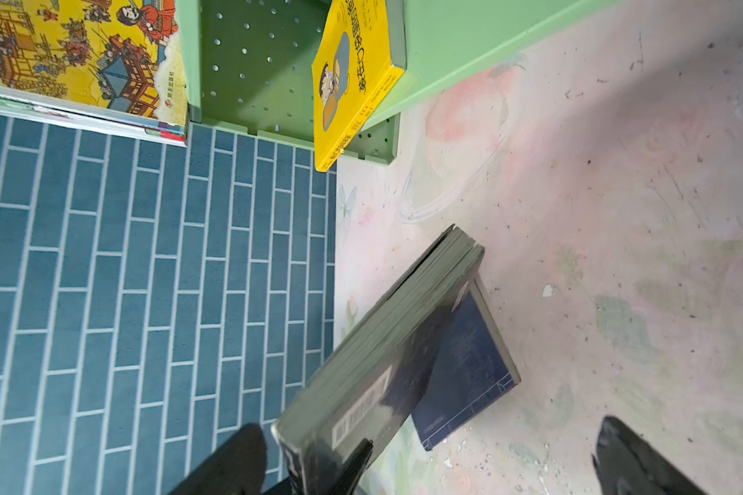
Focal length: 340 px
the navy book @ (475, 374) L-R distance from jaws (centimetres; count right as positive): 5.7
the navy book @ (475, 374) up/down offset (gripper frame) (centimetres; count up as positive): -19.2
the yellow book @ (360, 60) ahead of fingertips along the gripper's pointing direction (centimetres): 30.3
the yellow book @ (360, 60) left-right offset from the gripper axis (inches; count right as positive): -2.2
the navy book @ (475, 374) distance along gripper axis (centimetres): 20.0
